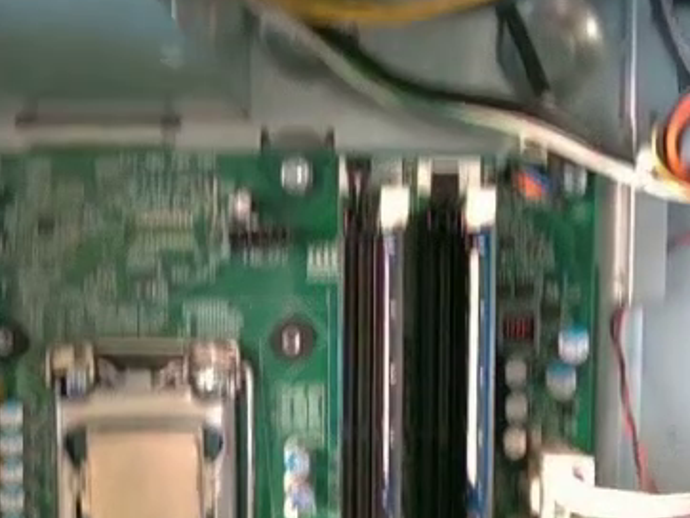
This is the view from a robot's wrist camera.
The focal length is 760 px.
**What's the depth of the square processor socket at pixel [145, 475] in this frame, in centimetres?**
That's 19.4 cm.

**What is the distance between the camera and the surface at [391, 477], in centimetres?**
The camera is 19.4 cm from the surface at [391, 477].

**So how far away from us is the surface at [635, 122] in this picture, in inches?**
8.2 in, roughly.

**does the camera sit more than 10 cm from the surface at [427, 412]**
yes

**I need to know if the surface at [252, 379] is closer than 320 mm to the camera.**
yes

